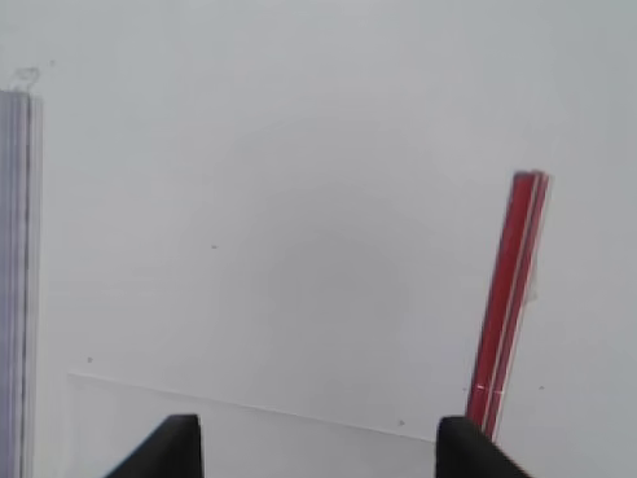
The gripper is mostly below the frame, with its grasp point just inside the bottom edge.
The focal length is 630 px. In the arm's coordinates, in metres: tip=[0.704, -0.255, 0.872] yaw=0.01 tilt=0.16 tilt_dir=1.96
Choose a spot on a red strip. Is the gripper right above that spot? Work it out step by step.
Red strip: at (526, 206)
Spot straight below the gripper: (335, 323)
Gap right in the image ≈ 0.061 m
Gap up in the image ≈ 0.040 m
Image right, in the arm's axes = (cos(yaw), sin(yaw)) = (cos(0.01), sin(0.01)) = (1.000, 0.010)
Image up, in the arm's axes = (-sin(yaw), cos(yaw)) = (-0.010, 1.000)
Move = gap right × image right + gap up × image up = 0.061 × (1.000, 0.010) + 0.040 × (-0.010, 1.000) = (0.061, 0.041) m
Target = tip + move = (0.704, -0.255) + (0.061, 0.041) = (0.765, -0.214) m
Distance to move = √(0.061² + 0.041²) = 0.073 m
Lined up (within 0.02 m)? 0.073 ≥ 0.02, so no
